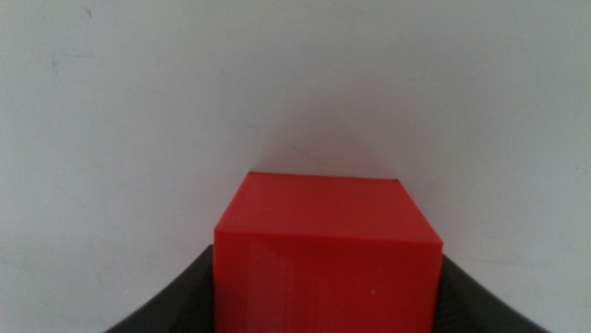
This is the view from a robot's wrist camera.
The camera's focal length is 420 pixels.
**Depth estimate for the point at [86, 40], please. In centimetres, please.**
13.0 centimetres

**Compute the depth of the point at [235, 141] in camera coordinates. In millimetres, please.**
137 millimetres

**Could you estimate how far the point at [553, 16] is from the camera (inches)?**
5.0 inches

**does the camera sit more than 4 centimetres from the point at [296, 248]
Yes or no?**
Yes

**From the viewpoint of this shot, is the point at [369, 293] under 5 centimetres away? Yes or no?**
No

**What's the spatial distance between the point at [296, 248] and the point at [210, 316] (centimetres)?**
2.6 centimetres

